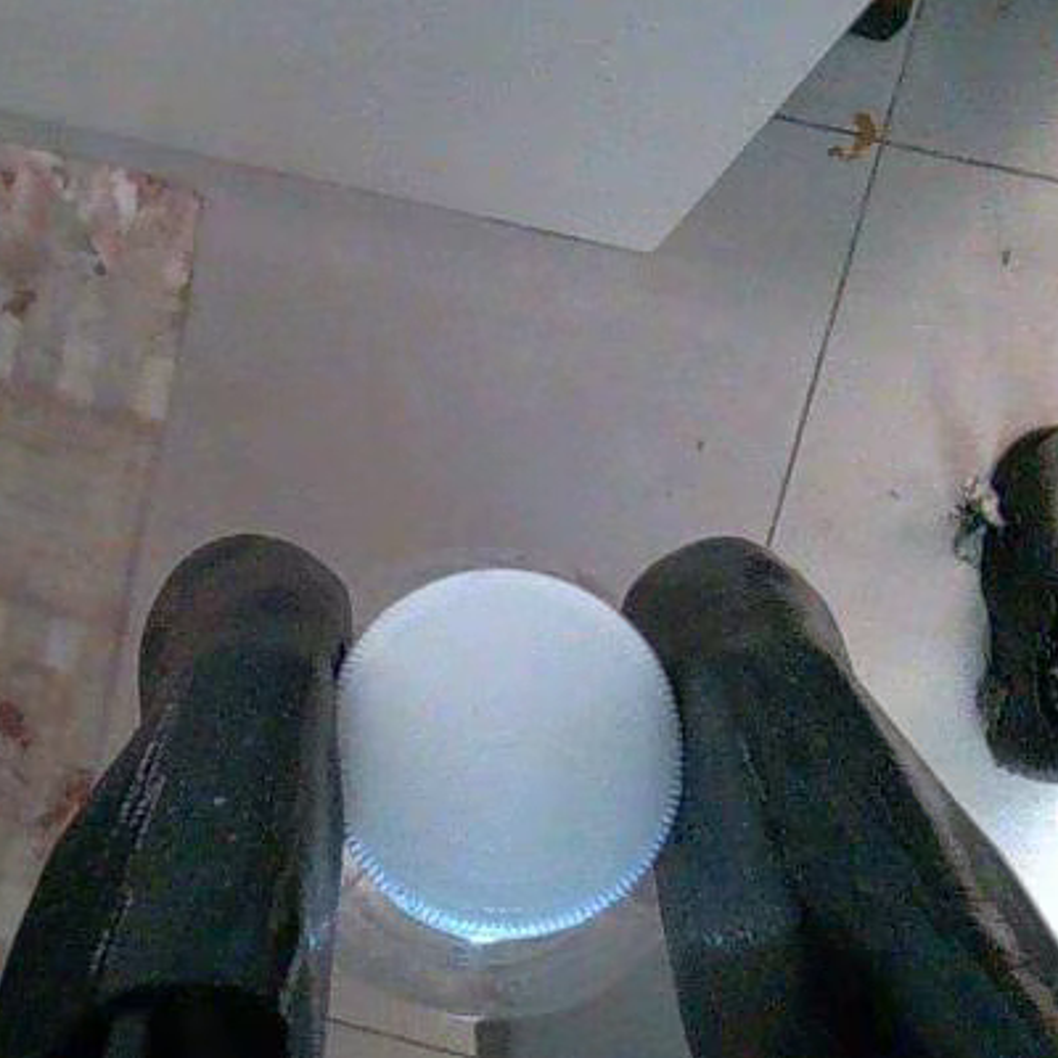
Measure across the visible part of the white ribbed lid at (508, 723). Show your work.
True size: about 2.9 cm
Edge pixels: (495, 569), (526, 935)
Apparent size = sqrt((526 - 495)^2 + (935 - 569)^2) = 367 px
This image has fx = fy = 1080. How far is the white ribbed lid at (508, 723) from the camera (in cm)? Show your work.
Distance = focal length * true size / apparent size = 1080 * 2.9 / 367 = 8.5 cm
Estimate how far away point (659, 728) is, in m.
0.08
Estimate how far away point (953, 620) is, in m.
0.64
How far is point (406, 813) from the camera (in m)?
0.08
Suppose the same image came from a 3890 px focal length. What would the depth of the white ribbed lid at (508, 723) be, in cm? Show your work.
Distance = focal length * true size / apparent size = 3890 * 2.9 / 367 = 30.7 cm
